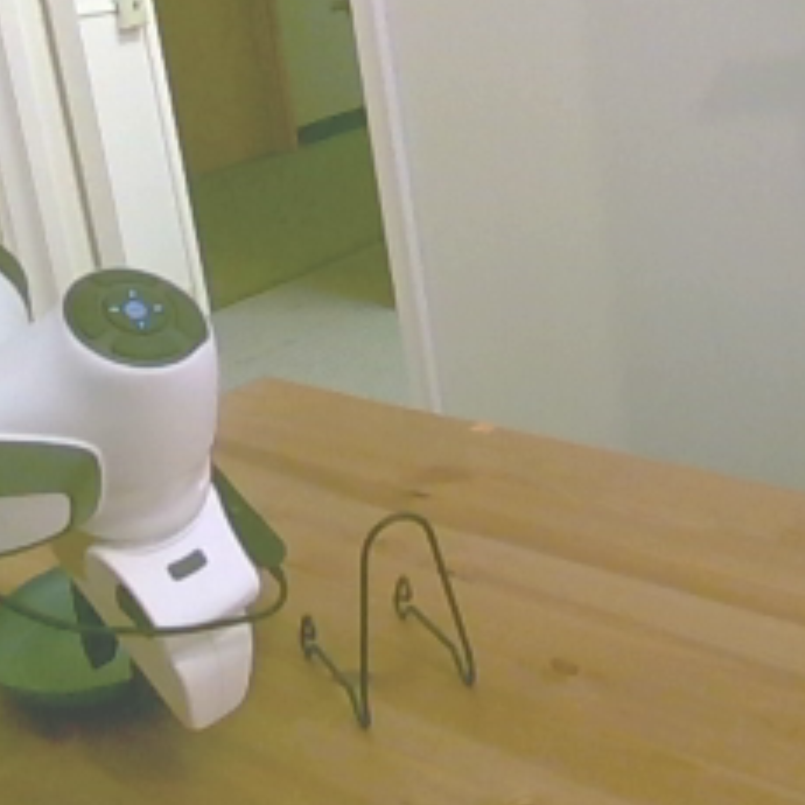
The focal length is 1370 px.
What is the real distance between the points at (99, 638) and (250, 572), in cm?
19.4
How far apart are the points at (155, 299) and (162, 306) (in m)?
0.006
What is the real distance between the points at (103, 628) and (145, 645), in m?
0.111
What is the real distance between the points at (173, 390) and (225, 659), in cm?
17.8
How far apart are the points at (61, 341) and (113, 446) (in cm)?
6.0
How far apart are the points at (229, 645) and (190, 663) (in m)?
0.024
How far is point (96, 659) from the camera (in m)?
0.889
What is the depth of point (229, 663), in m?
0.744
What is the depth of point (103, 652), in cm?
89.0
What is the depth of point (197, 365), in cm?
66.7
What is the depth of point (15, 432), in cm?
64.0
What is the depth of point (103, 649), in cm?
88.8
